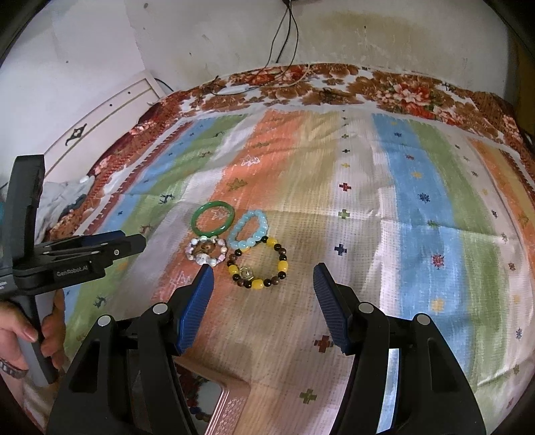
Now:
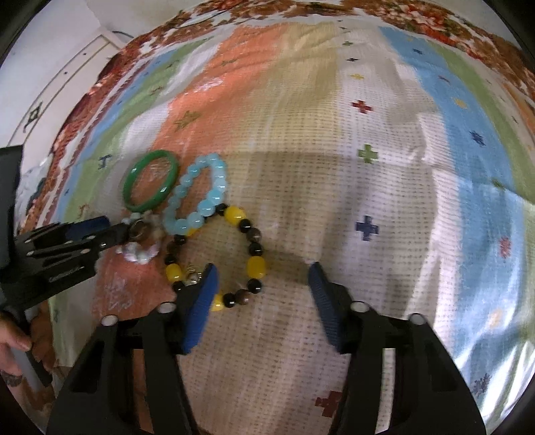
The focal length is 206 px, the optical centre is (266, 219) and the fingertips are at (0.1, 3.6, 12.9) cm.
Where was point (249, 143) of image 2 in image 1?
[280, 206]
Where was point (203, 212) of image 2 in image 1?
[256, 238]
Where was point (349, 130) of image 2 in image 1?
[335, 201]
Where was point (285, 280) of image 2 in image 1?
[297, 273]
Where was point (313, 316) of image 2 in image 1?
[312, 292]
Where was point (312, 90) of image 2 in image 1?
[317, 175]
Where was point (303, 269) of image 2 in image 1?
[307, 268]
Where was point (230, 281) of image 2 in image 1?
[267, 274]
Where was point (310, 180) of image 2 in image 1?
[312, 226]
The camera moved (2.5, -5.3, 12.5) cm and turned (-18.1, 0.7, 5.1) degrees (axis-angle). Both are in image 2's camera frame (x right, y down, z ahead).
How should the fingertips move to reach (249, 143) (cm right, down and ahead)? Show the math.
Same point in image 1: (280, 206)
Lens distortion: small
Without the rotation = (280, 206) rotated by (18.1, -0.7, -5.1) degrees = (274, 136)
Disparity in x = 274 - 249 = 25 px
Pixels from centre = 274 - 266 = 8 px
Depth = (focal length * move right - pixels from centre * move ahead) / disparity = (206 * 2.5 - 8 * 12.5) / 25 = (515 - 100) / 25 = 415 / 25 = 16.6 cm
Right of the camera ~ -1.5 cm
Down from the camera ~ -6.4 cm
From the fingertips = (right, down, depth) - fingertips = (-1.5, -6.4, 16.6) - (0.1, 3.6, 12.9) = (-1.6, -10.0, 3.7) cm
Would closing now pinch that exact spot? no
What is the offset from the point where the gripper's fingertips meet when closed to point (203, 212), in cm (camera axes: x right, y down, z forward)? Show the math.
Same point in image 1: (256, 238)
Lens distortion: small
Without the rotation = (256, 238) rotated by (18.1, -0.7, -5.1) degrees = (252, 173)
Disparity in x = 252 - 203 = 49 px
Pixels from centre = 252 - 266 = -14 px
Depth = (focal length * move right - pixels from centre * move ahead) / disparity = (206 * 2.5 - (-14) * 12.5) / 49 = (515 - (-175)) / 49 = 690 / 49 = 14.1 cm
Right of the camera ~ -4.5 cm
Down from the camera ~ -0.5 cm
From the fingertips = (right, down, depth) - fingertips = (-4.5, -0.5, 14.1) - (0.1, 3.6, 12.9) = (-4.6, -4.1, 1.2) cm
Would closing now pinch that exact spot? no
